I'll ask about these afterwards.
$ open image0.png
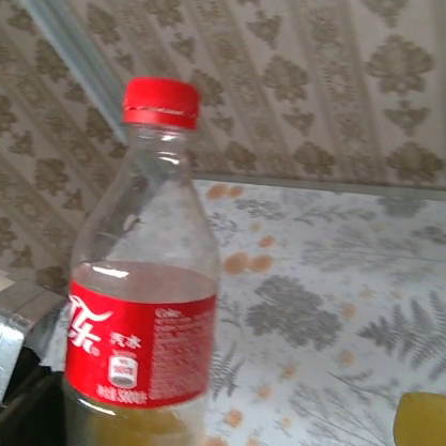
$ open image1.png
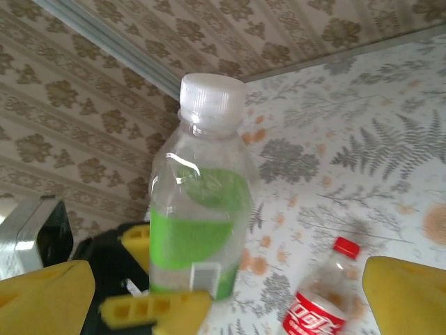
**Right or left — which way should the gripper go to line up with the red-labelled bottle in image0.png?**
left

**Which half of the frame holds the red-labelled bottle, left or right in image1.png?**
right

